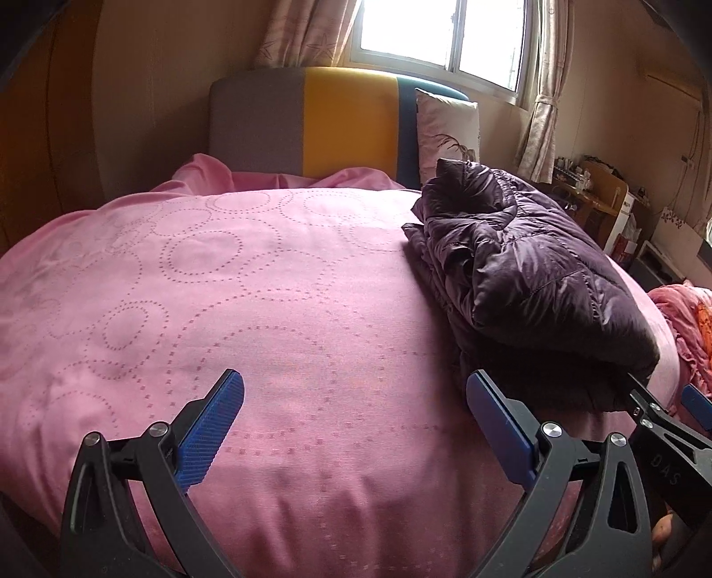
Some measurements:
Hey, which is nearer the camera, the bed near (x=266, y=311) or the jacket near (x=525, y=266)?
Should be the jacket.
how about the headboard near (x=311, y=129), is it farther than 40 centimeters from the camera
Yes
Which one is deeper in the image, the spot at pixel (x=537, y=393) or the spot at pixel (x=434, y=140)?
The spot at pixel (x=434, y=140) is further away.
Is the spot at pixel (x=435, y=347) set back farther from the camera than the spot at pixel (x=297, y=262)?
No
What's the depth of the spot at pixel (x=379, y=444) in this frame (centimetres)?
The depth is 14.6 centimeters.
